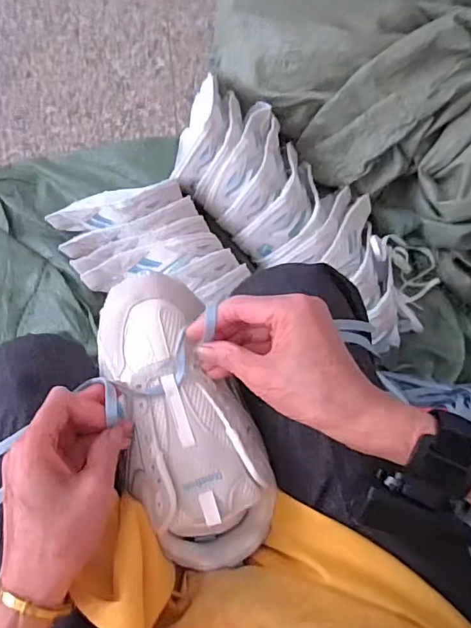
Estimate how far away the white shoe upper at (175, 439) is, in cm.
38.6
